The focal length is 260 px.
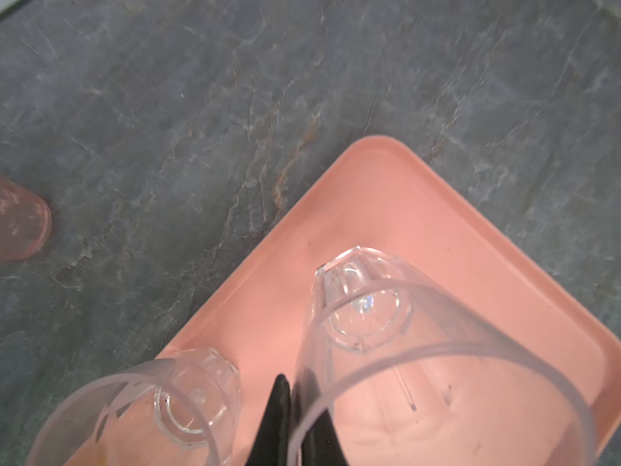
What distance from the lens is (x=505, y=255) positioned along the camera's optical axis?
0.717 ft

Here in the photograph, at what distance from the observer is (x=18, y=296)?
197 mm

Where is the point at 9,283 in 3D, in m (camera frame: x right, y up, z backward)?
(-0.245, -0.038, -0.198)

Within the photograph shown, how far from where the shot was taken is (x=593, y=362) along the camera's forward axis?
0.21m

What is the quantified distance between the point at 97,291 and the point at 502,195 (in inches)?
13.63

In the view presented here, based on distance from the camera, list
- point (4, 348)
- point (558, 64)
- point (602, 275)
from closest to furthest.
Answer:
point (4, 348), point (602, 275), point (558, 64)

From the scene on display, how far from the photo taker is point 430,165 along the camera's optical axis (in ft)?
0.77

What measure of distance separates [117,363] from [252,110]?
8.82 inches

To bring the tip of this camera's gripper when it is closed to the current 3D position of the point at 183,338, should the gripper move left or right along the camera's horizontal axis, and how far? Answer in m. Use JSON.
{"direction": "left", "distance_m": 0.091}

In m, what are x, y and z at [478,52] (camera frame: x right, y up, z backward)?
(0.155, 0.156, -0.253)

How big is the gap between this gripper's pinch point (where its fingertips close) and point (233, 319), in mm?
121

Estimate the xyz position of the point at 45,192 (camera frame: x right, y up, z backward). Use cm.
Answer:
(-22.7, 3.2, -21.1)

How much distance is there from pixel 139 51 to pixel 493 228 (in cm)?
34.0

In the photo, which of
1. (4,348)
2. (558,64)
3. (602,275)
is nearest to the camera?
(4,348)

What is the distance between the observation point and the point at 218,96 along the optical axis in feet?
0.77

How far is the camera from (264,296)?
205mm

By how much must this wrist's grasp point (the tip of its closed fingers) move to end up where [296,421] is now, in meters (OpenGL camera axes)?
(0.002, 0.004, 0.022)

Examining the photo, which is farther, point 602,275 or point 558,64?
point 558,64

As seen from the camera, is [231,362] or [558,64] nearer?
[231,362]

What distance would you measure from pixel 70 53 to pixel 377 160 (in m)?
0.30

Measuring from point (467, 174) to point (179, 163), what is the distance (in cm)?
24.9

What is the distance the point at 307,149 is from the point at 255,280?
0.375ft

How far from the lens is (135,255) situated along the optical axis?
0.21 m

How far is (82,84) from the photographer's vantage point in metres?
0.23

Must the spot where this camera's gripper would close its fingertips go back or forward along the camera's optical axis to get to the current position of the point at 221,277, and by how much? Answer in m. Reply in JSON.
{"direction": "forward", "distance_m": 0.116}

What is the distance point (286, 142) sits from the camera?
230 millimetres

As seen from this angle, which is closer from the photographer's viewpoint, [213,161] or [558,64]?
[213,161]
